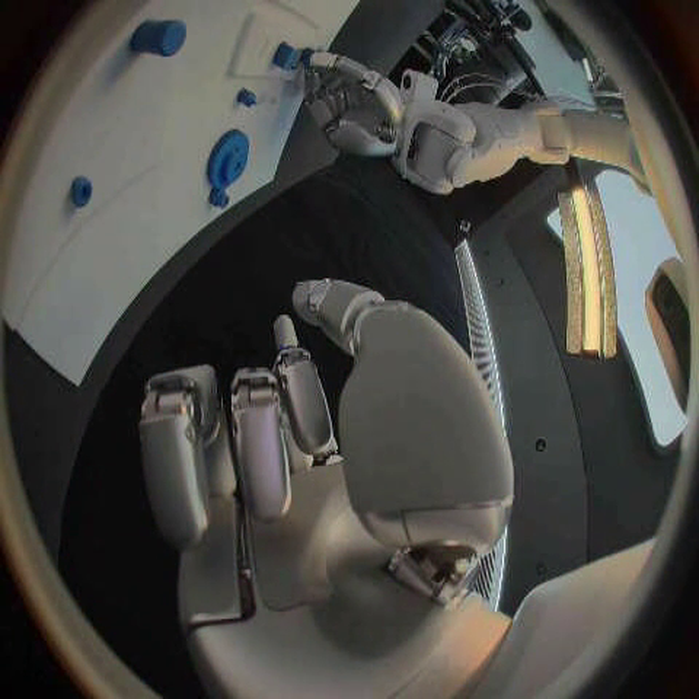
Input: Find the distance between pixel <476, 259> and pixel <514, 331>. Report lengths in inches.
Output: 41.6 inches
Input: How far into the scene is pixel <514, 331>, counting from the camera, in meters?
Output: 1.269 meters
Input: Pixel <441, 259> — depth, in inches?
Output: 75.5 inches
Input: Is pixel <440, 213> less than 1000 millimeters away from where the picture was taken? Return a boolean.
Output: false
